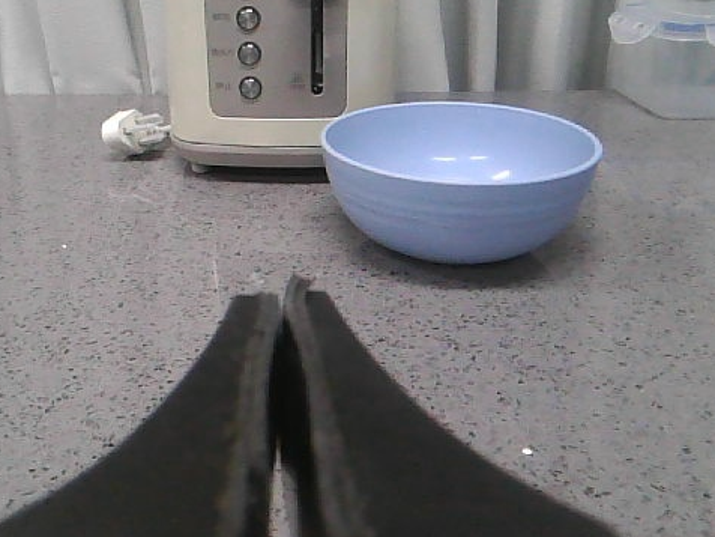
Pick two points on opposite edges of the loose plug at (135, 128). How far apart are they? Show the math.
Actual size ≈ 3.1 cm
Endpoints: (135, 110), (135, 154)
Size in pixels = 154 − 110 = 44 px
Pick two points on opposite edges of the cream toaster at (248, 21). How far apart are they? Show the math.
Actual size ≈ 13.7 cm
Endpoints: (165, 22), (396, 20)
Size in pixels = √((396 − 165)² + (22 − 20)²) = 231 px
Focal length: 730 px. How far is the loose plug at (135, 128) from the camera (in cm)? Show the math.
Depth = focal length × actual size / size in pixels = 730 × 3.1 / 44 = 51.4 cm
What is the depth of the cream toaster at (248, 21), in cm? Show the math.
Depth = focal length × actual size / size in pixels = 730 × 13.7 / 231 = 43.3 cm
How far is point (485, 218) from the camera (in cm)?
30.9
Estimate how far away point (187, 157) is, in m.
0.467
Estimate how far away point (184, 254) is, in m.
0.368
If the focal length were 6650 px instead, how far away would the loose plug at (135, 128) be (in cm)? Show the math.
Depth = focal length × actual size / size in pixels = 6650 × 3.1 / 44 = 468.5 cm
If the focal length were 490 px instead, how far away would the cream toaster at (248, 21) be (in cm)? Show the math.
Depth = focal length × actual size / size in pixels = 490 × 13.7 / 231 = 29.1 cm
